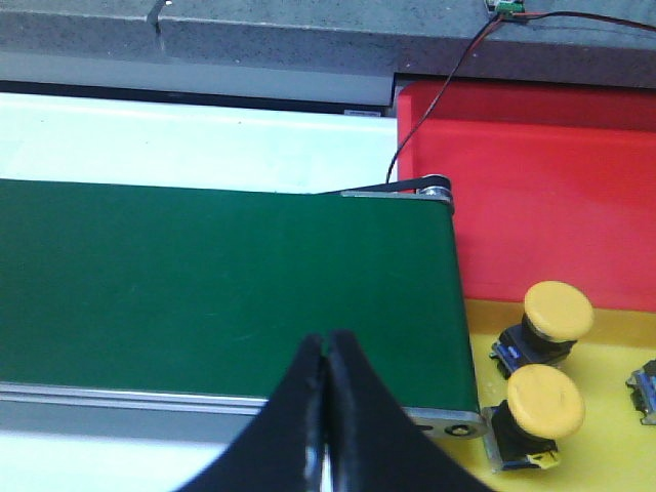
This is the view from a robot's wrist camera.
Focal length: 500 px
To get to the spot where the yellow tray at [609, 456] is, the yellow button at [545, 402] should go, by the camera's axes, 63 mm to the right, 51 mm down and 56 mm forward.
Vertical direction in the photo, the red tray at [549, 164] to the yellow tray at [609, 456]: down.
In distance from the camera, the yellow tray at [609, 456] compared with the red tray at [549, 164] is closer.
